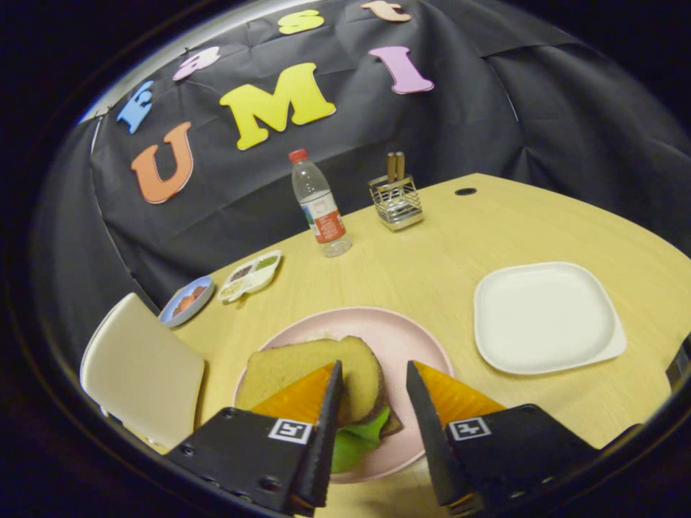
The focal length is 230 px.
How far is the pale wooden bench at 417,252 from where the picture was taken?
About 36.4 cm
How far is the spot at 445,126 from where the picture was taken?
About 65.1 cm
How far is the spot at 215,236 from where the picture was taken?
About 76.6 cm
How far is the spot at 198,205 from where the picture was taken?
About 71.1 cm
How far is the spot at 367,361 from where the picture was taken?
About 13.9 cm
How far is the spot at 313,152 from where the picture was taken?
About 69.3 cm
